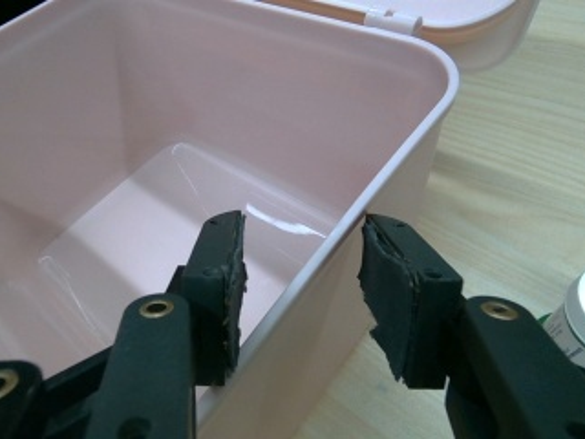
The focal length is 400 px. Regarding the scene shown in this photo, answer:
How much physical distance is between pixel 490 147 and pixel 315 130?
5.45 inches

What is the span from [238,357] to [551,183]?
9.83 inches

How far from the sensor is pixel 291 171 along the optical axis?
0.25m

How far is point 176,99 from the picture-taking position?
27.2cm

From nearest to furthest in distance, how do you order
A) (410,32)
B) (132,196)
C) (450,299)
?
(450,299), (410,32), (132,196)

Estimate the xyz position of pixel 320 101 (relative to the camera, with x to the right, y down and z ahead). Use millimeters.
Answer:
(13, -57, 193)

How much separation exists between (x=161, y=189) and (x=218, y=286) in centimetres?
23.2

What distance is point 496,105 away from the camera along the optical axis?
300 mm

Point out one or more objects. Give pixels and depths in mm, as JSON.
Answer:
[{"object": "box", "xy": [108, 211], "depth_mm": 277}]

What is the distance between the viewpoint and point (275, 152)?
0.25 meters

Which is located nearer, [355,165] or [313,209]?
[355,165]

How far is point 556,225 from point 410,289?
0.21 m

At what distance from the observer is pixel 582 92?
298 mm

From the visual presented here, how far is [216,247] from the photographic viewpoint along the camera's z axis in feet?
0.26

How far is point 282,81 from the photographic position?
200mm

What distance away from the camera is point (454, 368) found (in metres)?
0.07

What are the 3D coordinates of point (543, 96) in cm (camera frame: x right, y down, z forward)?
(18.3, -9.0, 30.1)

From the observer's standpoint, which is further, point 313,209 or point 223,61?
point 313,209
